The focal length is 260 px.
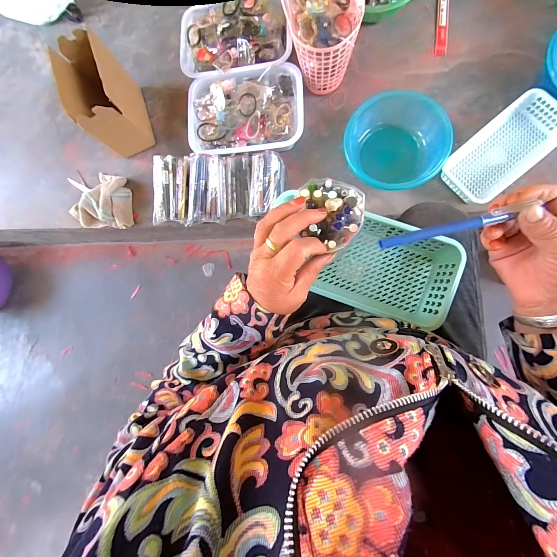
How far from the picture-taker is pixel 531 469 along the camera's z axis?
12.3cm

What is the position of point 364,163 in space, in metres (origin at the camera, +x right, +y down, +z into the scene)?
(0.223, -0.299, 0.687)

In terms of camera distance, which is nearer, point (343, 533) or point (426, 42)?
point (343, 533)

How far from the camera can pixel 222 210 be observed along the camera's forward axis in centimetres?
67.5

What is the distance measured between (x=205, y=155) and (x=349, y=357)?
1.904 feet

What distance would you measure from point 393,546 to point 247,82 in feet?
2.615

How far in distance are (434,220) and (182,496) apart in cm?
43.6

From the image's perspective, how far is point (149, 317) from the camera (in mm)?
969

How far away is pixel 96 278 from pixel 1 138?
0.506m

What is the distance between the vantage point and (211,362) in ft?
0.956

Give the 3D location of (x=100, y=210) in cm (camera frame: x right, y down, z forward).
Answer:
(-48.7, -18.6, 72.1)

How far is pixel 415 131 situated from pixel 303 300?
60.0cm

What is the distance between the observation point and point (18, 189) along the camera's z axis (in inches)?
32.51

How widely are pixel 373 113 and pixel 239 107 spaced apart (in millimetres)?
319

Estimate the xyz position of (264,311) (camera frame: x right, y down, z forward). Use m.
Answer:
(-0.014, 0.034, 0.275)

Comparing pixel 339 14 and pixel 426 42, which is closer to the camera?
pixel 339 14

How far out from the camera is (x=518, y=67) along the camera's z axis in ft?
2.059

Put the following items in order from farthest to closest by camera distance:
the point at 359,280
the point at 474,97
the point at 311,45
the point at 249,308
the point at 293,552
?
the point at 474,97 > the point at 311,45 > the point at 359,280 > the point at 249,308 > the point at 293,552

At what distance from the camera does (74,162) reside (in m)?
0.798

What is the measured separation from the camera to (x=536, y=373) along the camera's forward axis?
0.864 ft

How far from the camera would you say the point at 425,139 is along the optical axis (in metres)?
0.632

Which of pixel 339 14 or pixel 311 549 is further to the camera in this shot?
pixel 339 14

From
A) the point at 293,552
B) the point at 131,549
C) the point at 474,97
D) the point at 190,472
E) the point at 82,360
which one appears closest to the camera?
the point at 293,552
